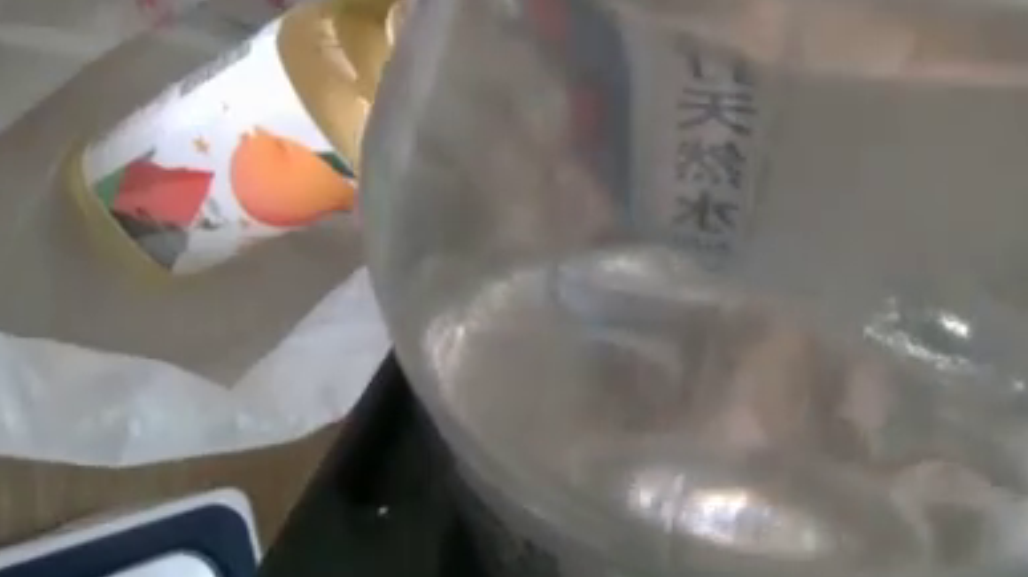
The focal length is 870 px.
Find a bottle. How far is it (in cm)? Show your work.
Position in the image: (221, 166)
Opposite edges: (217, 60), (317, 220)
Span in the image = √((317 - 217)² + (220 - 60)²) = 189 px
True span ≈ 5.8 cm
Distance from the camera = focal length · true span / span in the image = 870 · 5.8 / 189 = 26.7 cm
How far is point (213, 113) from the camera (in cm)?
27.3
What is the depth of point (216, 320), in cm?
32.3
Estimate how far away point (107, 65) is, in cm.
33.2
